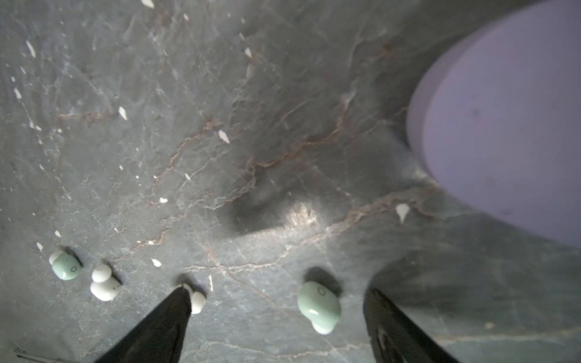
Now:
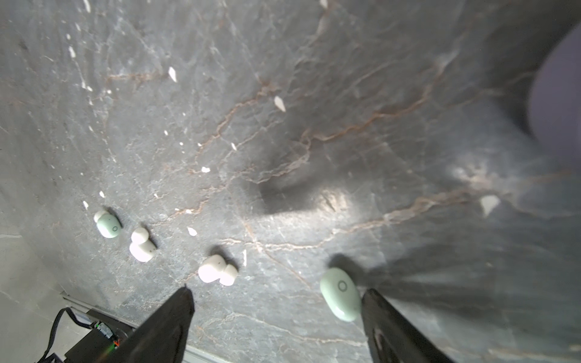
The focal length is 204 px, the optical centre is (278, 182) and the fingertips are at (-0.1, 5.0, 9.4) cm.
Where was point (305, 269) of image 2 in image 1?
[268, 287]
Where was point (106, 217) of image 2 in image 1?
[63, 257]
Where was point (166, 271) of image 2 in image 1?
[133, 308]
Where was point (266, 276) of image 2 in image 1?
[233, 298]
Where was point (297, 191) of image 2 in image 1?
[249, 213]
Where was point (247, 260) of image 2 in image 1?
[214, 285]
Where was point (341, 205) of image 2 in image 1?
[289, 223]
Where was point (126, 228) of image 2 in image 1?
[87, 267]
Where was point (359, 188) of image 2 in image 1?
[302, 206]
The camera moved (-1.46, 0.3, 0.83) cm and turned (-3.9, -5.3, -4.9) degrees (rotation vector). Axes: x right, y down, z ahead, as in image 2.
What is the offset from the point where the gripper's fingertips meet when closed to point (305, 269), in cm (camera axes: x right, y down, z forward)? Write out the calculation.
Match in image 1: (268, 287)
Lens distortion: small
Without the rotation = (268, 287) rotated by (3.9, 5.3, 4.9) degrees = (279, 269)
Disparity in x = 279 - 305 = -26 px
Pixels from centre = 279 - 278 = 1 px
Depth = (focal length * move right - pixels from centre * move ahead) / disparity = (204 * (-1.46) - 1 * 0.83) / (-26) = (-297.84 - 0.83) / (-26) = -298.67 / (-26) = 11.5 cm
Right of the camera: about 1.6 cm
Down from the camera: about 4.6 cm
Offset = (right, down, depth) - fingertips = (1.6, 4.6, 11.5) - (-0.1, 5.0, 9.4) = (1.7, -0.4, 2.1) cm
Would the fingertips close on that exact spot? no
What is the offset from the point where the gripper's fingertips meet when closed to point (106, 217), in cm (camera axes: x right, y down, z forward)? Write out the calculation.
Match in image 1: (63, 257)
Lens distortion: small
Without the rotation = (63, 257) rotated by (3.9, 5.3, 4.9) degrees = (98, 220)
Disparity in x = 98 - 106 = -8 px, too small to triangulate
Depth by eye: about 19.1 cm
Right of the camera: about -16.1 cm
Down from the camera: about 3.0 cm
Offset = (right, down, depth) - fingertips = (-16.1, 3.0, 19.1) - (-0.1, 5.0, 9.4) = (-16.0, -2.0, 9.7) cm
Would the fingertips close on that exact spot? no
